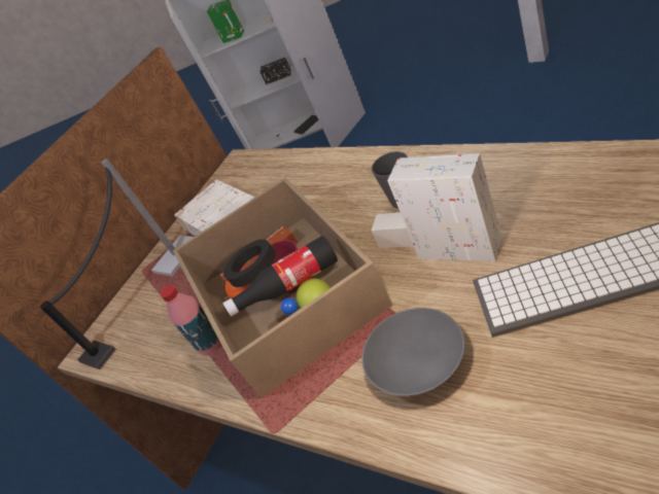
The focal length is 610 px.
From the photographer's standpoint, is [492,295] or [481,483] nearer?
[481,483]

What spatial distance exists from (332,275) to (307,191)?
331mm

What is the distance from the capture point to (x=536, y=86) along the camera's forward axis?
104.25 inches

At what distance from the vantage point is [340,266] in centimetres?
128.5

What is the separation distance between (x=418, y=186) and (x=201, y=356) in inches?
22.28

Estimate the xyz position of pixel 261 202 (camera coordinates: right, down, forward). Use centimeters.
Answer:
(-15.5, -10.1, 137.9)

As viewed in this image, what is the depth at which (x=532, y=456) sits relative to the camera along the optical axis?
86.1cm

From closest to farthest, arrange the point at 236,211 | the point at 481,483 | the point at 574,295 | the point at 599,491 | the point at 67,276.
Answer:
1. the point at 599,491
2. the point at 481,483
3. the point at 574,295
4. the point at 236,211
5. the point at 67,276

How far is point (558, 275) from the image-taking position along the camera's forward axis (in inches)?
41.25

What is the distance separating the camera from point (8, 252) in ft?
4.417

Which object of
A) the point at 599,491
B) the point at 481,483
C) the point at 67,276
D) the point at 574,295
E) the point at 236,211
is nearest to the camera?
the point at 599,491

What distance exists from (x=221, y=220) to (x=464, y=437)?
0.714 m

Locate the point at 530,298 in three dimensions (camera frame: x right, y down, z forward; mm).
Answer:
(341, 88, 1031)

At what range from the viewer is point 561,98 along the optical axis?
8.289 feet

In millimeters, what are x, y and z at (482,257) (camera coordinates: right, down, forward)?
(288, 20, 1147)

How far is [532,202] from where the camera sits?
3.984ft

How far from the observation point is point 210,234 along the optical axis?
1360 millimetres

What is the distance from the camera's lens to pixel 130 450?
2044 mm

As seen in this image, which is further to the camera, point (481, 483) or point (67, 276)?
point (67, 276)

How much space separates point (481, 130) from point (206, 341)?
1757 mm

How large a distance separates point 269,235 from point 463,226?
506mm

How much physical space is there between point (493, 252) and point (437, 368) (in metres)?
0.256

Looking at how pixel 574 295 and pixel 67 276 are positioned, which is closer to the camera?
pixel 574 295
